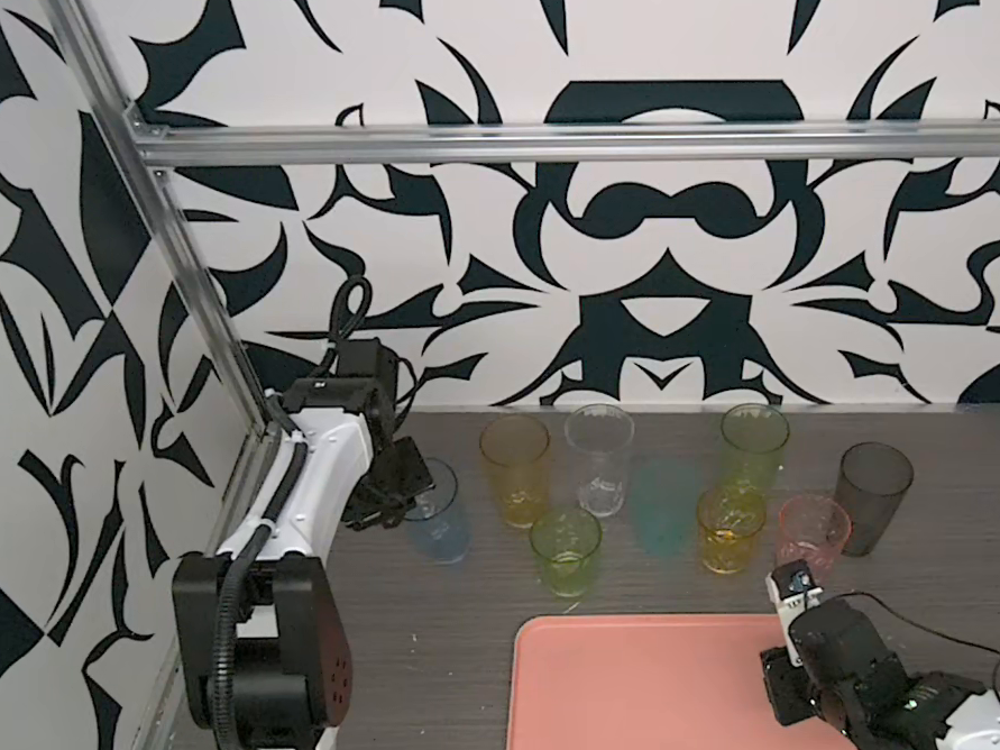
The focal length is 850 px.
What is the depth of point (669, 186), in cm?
102.5
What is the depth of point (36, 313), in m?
0.82
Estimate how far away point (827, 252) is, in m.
1.10
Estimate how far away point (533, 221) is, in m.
1.06
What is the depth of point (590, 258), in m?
1.10
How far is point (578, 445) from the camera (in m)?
1.03
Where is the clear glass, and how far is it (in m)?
(598, 437), 1.038 m
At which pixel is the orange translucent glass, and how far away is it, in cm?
(516, 444), 101.6 cm
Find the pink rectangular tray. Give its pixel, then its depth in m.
(669, 742), 0.913 m
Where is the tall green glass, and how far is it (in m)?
(753, 432), 1.046 m
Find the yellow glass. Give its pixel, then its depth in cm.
(728, 518), 105.1 cm
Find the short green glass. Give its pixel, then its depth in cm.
(566, 539), 106.4 cm
